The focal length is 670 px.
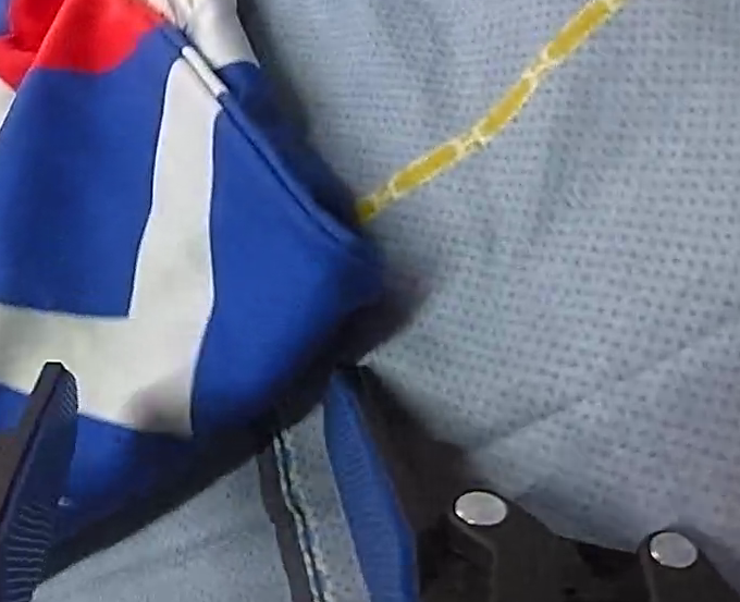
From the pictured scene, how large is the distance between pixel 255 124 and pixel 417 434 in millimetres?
68

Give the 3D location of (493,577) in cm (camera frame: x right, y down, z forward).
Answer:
(1.6, 3.3, 7.7)

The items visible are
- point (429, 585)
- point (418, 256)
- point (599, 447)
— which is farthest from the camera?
point (418, 256)

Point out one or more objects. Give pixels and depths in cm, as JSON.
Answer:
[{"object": "sheet", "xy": [699, 157], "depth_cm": 10.3}]

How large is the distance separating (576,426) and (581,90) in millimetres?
59

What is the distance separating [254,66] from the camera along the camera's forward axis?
0.14m

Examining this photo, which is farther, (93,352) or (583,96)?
(93,352)

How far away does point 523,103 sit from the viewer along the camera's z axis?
124 mm

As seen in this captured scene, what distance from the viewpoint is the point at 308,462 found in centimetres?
13.3

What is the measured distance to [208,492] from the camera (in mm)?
144

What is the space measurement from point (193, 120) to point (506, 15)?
0.231ft

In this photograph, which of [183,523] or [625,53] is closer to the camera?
[625,53]

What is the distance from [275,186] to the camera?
12.5 centimetres

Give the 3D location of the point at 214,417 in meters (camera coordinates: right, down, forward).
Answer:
(-0.030, 0.024, 0.132)

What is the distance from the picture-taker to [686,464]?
9.7 cm

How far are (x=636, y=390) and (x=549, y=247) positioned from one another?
30 millimetres

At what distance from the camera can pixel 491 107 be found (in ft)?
0.42

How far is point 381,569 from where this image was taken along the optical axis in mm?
88
